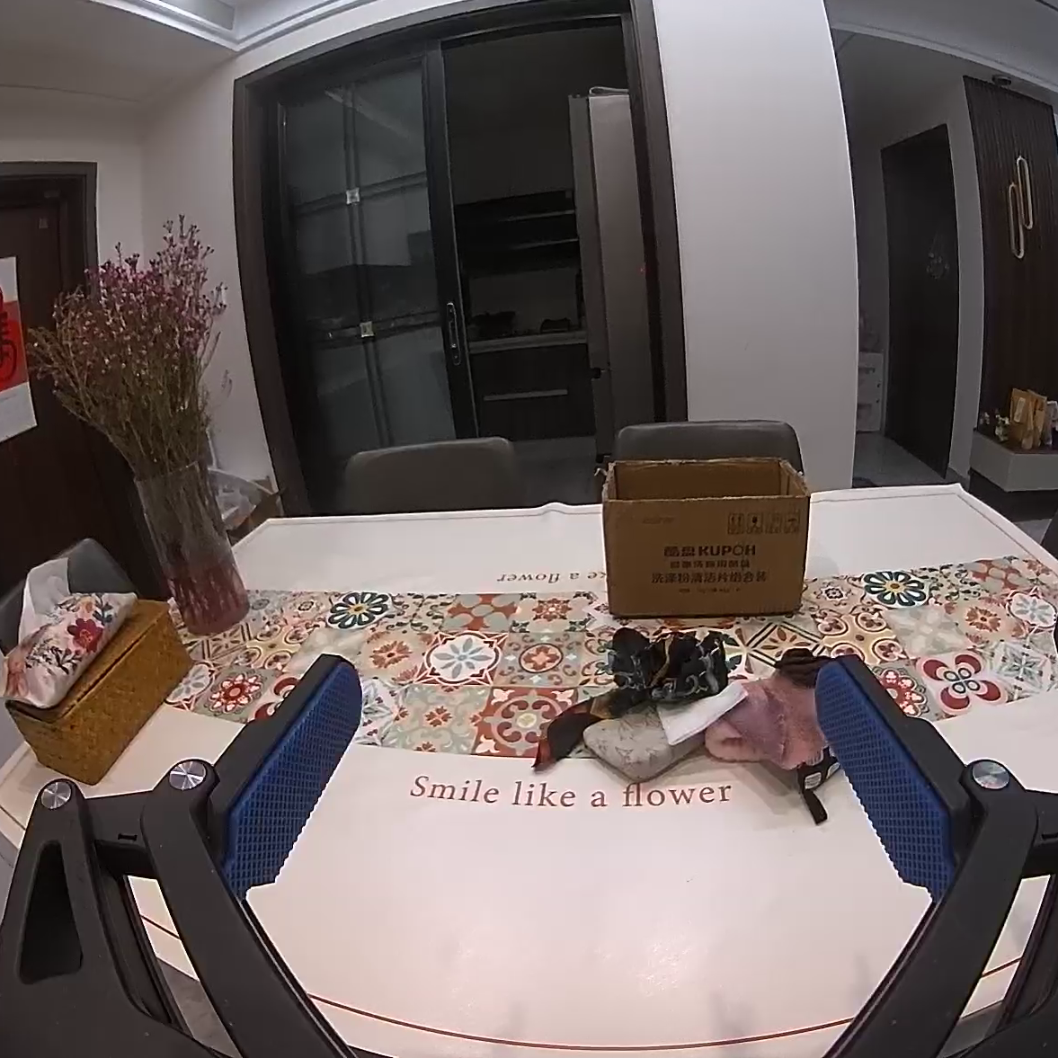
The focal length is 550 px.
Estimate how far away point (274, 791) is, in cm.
7.3
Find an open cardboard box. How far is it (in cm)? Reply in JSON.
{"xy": [707, 537], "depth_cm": 59.7}
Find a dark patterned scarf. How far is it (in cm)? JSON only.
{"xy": [667, 666], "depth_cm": 47.5}
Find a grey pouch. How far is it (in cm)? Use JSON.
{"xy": [635, 740], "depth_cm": 44.4}
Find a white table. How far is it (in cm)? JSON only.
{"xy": [594, 906], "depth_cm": 31.6}
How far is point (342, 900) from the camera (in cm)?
31.1
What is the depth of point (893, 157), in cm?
274.5
